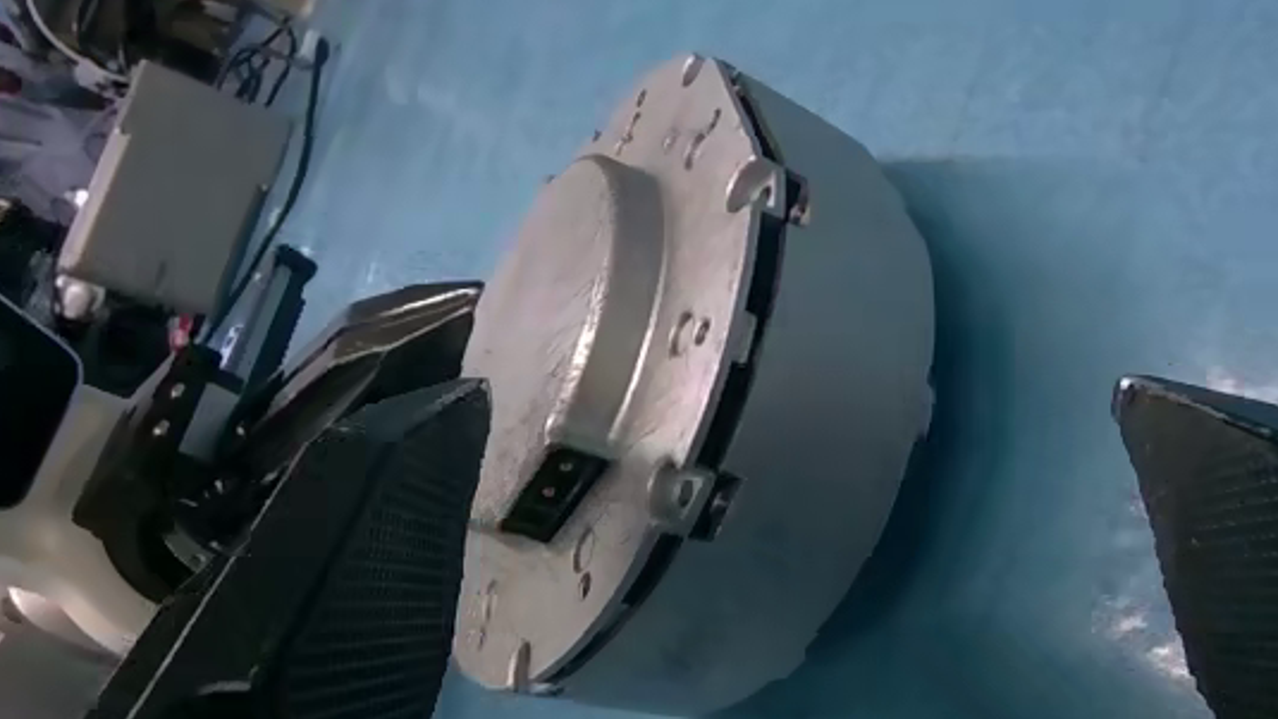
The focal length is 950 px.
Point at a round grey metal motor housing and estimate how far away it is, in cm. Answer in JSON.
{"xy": [701, 342], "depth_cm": 10.6}
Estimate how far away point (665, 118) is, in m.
0.134
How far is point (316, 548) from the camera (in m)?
0.066
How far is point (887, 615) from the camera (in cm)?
12.9
